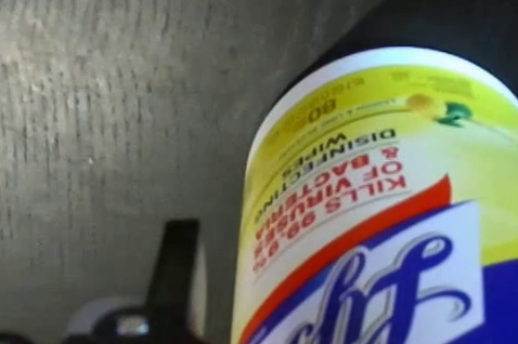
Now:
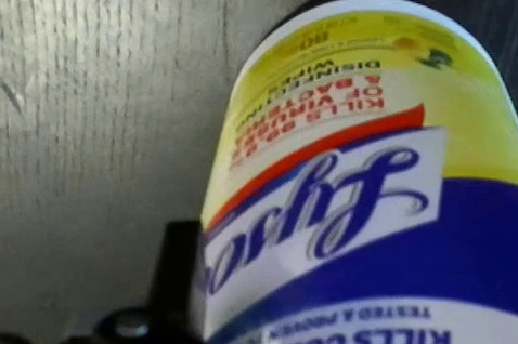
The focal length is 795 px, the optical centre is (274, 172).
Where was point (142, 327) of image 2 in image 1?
on the gripper
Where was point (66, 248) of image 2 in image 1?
out of view
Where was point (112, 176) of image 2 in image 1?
out of view
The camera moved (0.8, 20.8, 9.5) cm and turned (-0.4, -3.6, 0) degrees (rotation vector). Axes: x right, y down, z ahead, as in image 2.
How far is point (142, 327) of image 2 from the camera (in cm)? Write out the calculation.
Match in image 1: it moves with the camera, so can't triangulate
Depth ≈ 11.4 cm
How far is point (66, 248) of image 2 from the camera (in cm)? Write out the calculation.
Match in image 1: out of view, so can't triangulate
Depth ≈ 35.3 cm
